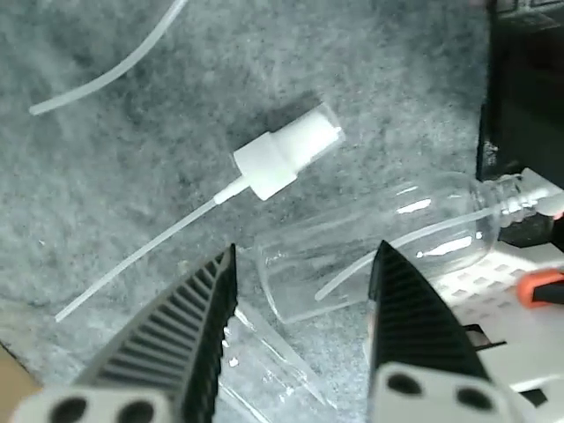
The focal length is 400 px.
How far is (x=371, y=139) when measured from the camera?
0.579ft

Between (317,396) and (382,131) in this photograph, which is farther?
(317,396)

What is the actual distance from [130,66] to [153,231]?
7.7cm

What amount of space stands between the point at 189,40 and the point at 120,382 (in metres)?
0.13

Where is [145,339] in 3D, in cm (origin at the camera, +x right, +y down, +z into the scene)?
(-3.1, 2.8, 9.2)

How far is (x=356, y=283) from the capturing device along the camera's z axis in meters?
0.21

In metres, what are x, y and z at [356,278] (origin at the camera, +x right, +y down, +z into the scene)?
(0.041, 0.033, 0.213)

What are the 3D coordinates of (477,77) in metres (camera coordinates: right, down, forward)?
(0.082, -0.058, 0.166)

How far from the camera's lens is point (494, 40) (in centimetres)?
15.8

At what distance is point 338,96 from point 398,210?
0.06m

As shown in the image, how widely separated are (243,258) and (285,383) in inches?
4.01

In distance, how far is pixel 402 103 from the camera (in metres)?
0.17

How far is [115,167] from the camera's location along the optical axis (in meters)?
0.18

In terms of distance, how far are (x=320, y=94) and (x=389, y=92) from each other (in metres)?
0.03

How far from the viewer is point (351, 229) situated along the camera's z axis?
0.651 feet

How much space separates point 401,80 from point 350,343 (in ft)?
0.50

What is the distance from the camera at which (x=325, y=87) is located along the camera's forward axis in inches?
6.48

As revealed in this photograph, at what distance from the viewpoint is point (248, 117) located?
0.560 ft

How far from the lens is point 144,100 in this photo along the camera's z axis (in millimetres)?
166

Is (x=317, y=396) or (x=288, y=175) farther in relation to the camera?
(x=317, y=396)
